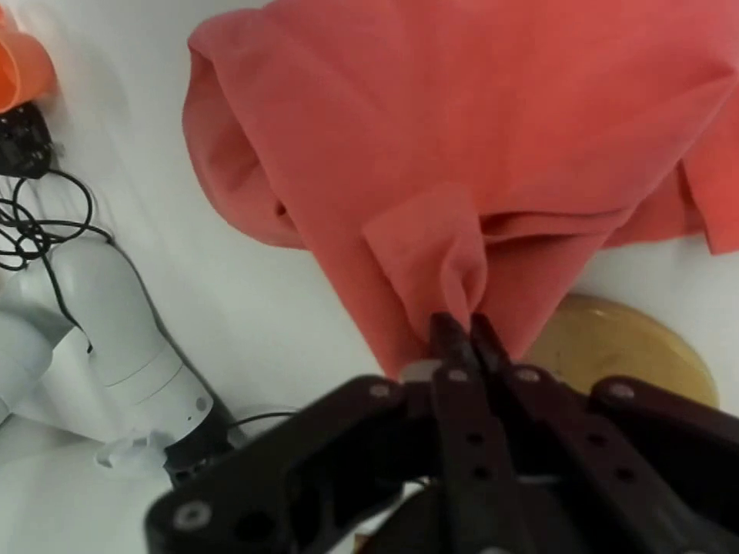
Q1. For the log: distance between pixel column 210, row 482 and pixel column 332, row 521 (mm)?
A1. 29

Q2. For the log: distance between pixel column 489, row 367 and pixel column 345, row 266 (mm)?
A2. 80

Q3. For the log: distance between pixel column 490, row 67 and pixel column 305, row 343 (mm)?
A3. 299

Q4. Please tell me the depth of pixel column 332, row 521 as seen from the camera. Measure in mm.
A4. 110

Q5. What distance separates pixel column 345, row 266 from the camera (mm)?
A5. 204

